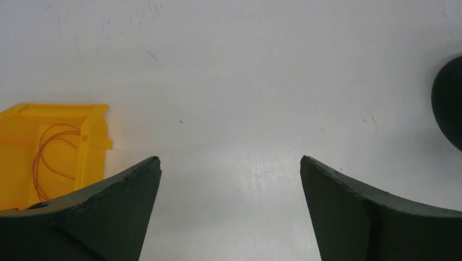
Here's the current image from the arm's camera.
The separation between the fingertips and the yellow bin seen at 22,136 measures 343 mm.
